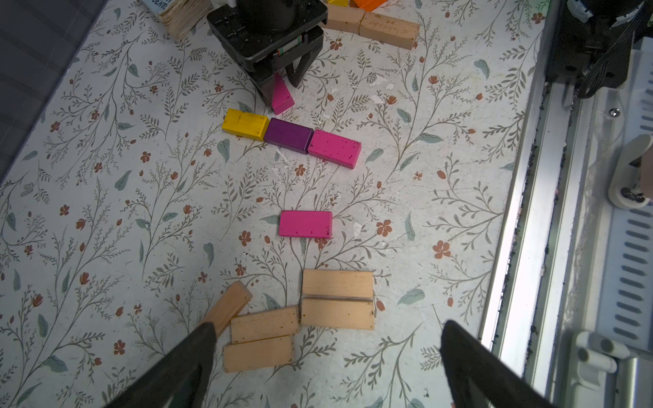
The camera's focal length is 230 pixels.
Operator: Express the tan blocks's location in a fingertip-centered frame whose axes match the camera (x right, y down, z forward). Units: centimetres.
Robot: 1.2, 4.8, 14.2
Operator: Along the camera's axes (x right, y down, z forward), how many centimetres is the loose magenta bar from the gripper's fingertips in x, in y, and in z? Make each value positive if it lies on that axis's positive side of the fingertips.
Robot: -2.4, -2.8, 16.5
